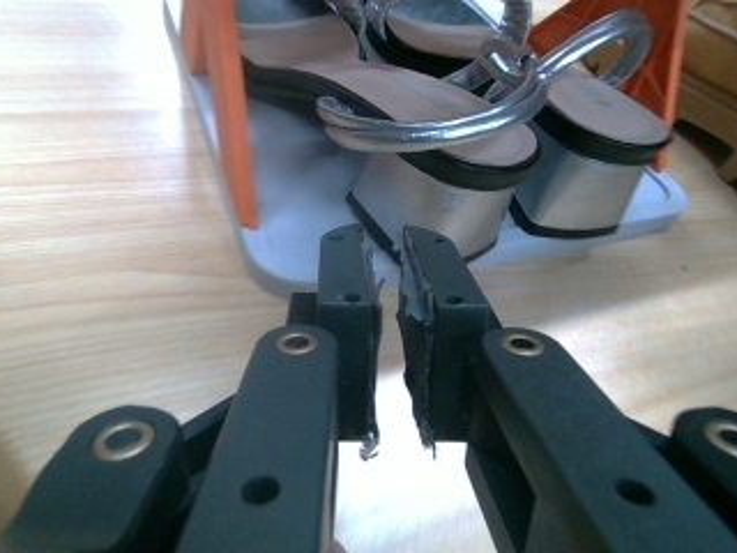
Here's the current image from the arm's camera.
Estimate how far from the lens point [70, 100] is. Reply in plain English.
Answer:
Approximately 0.234 m.
Estimate how far from the lens point [35, 289] is. Reply in plain English.
Answer:
Approximately 0.170 m.
Estimate how far from the lens point [118, 116] is. Reply in plain English.
Answer:
Approximately 0.234 m.
Estimate how far from the lens point [256, 222] is. Reply in plain English.
Answer:
Approximately 0.193 m.
Estimate how far from the lens point [208, 388] is. Reply in plain English.
Answer:
Approximately 0.162 m.
Estimate how far from the lens point [468, 514] is. Reply in plain English.
Answer:
Approximately 0.156 m.
